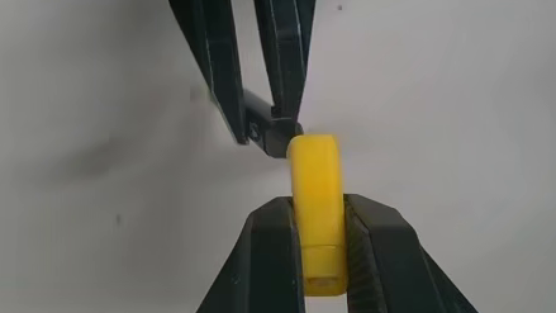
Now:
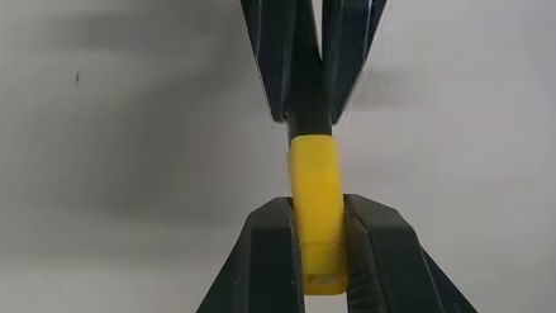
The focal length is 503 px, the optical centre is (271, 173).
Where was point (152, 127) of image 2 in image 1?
[183, 224]
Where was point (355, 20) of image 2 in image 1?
moved
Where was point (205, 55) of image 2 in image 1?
[213, 156]
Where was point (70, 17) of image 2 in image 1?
[100, 144]
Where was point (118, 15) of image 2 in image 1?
[138, 136]
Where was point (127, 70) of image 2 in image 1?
[154, 180]
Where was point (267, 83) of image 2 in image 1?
moved
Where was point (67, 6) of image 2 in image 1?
[96, 136]
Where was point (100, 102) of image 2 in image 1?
[138, 210]
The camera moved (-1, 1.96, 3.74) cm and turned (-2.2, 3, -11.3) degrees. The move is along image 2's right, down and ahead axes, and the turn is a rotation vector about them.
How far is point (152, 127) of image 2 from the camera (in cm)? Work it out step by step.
In image 1: (183, 224)
Lens distortion: small
Without the rotation = (183, 224) rotated by (2.2, -3, 11.3) degrees = (150, 184)
Shift in y = 184 - 127 = 57 px
Pixels from centre = 184 - 173 = 11 px
Depth = (focal length × move down - pixels from centre × move ahead) / shift = (503 × 1.96 - 11 × 3.74) / 57 = (985.88 - 41.14) / 57 = 944.74 / 57 = 16.6 cm
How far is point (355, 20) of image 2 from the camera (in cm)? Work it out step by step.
In image 1: it moved, so can't triangulate
Depth by eye ≈ 10.7 cm
